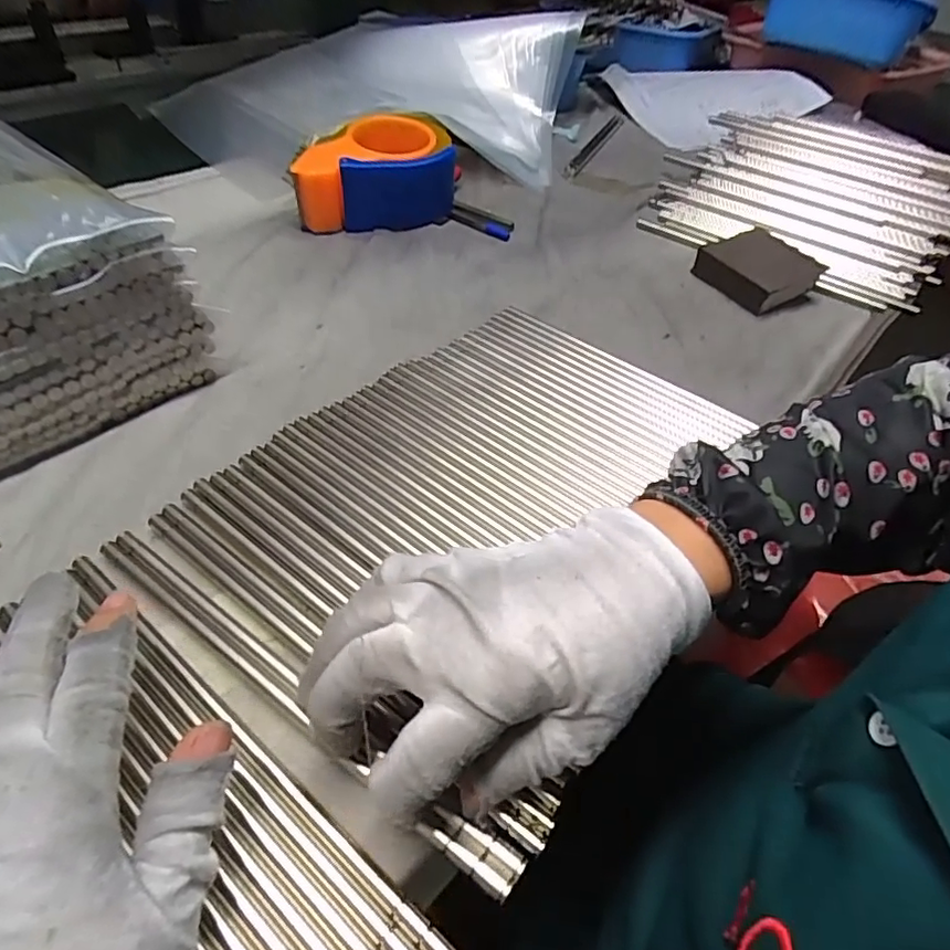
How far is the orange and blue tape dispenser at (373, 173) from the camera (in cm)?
55.8
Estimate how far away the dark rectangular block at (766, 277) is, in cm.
52.6
